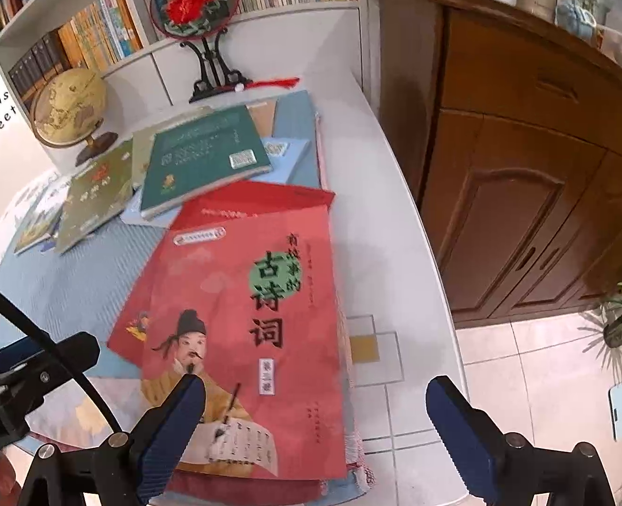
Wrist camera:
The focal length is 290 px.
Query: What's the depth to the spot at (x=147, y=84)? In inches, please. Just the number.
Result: 22
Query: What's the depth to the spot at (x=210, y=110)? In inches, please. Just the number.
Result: 19
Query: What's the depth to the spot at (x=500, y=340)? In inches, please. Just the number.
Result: 35
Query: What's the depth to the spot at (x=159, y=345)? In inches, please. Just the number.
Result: 8
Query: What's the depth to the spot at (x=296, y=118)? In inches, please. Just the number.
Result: 17
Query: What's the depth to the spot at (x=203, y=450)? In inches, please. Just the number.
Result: 6
